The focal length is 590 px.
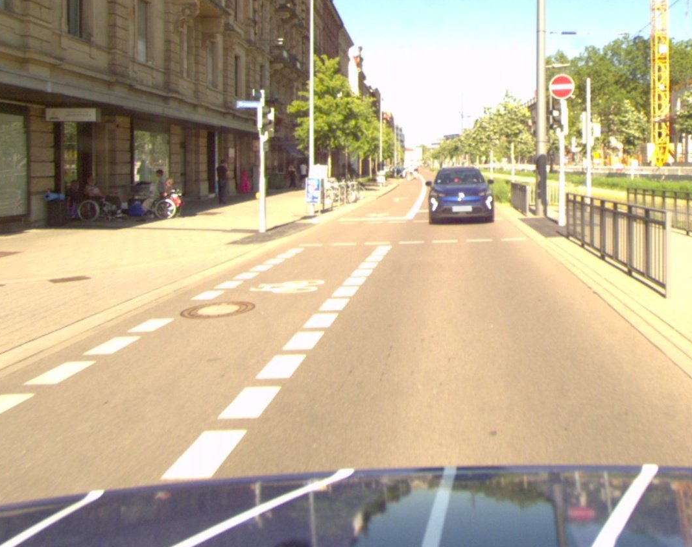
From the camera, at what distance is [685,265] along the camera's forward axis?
882cm

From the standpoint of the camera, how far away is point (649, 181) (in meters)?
34.6

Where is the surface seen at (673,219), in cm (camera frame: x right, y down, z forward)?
(758, -115, 1252)

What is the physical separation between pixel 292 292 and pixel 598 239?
4.68 m

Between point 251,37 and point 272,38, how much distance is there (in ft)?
16.3

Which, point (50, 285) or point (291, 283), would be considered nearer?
point (291, 283)

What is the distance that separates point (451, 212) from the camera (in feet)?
49.4

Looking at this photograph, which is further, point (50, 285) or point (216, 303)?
point (50, 285)

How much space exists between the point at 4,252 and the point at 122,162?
7.67m

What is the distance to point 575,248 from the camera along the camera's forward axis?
10.9 meters

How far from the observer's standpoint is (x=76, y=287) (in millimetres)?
10059

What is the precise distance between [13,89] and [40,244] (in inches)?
133

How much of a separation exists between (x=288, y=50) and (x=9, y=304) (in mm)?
33356

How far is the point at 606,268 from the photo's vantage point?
28.6 feet

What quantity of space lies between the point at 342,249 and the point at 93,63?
10998 mm

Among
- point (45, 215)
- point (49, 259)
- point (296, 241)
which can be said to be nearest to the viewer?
point (49, 259)

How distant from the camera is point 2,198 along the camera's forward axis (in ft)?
48.6

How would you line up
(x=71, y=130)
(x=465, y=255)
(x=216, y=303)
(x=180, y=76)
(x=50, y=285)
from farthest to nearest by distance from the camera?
1. (x=180, y=76)
2. (x=71, y=130)
3. (x=465, y=255)
4. (x=50, y=285)
5. (x=216, y=303)

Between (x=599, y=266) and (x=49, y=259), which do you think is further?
(x=49, y=259)

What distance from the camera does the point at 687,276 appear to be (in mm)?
8013

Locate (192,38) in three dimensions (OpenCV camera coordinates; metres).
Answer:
(-6.40, -10.08, 25.53)

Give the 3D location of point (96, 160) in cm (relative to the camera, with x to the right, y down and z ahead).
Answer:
(-745, -361, 1960)

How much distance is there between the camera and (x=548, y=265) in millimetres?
9470
